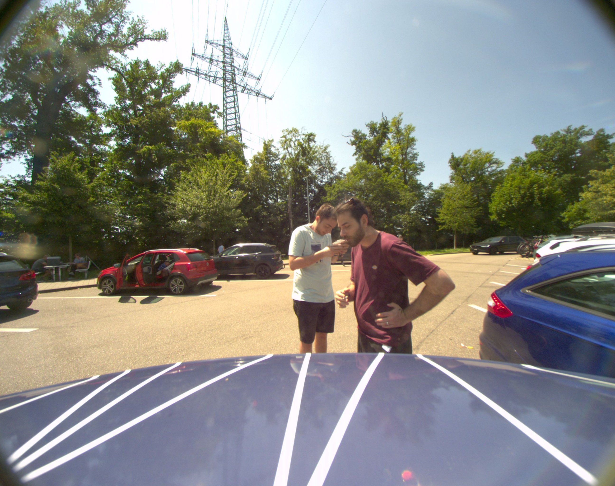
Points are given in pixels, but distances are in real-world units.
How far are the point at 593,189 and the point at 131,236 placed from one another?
117 ft

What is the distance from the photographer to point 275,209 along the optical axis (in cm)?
2461

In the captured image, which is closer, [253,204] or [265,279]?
[265,279]

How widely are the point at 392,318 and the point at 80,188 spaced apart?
17.7m

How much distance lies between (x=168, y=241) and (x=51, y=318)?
1644 cm

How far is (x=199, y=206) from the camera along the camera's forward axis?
1561 cm

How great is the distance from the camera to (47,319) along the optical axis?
538 centimetres

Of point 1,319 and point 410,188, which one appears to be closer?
point 1,319

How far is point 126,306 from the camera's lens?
6.29 metres

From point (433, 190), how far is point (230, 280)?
1590 inches

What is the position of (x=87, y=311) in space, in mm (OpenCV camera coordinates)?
(-6023, 1797, 5888)

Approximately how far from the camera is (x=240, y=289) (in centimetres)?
815

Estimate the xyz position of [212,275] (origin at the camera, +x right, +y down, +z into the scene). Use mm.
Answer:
(-3455, 1091, 7791)

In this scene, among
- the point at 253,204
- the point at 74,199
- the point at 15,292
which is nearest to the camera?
the point at 15,292

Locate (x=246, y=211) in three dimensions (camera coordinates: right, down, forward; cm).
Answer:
(-739, -401, 2569)

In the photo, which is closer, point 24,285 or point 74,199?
point 24,285

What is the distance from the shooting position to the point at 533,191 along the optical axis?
23.5m

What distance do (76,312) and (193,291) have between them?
2.99 m

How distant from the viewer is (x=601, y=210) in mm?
14256

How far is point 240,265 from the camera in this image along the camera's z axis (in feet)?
31.2

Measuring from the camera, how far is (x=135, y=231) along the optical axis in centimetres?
1938

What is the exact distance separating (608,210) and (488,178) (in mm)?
32215

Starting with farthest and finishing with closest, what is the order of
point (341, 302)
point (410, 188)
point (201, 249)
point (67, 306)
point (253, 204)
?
point (410, 188) → point (253, 204) → point (201, 249) → point (67, 306) → point (341, 302)
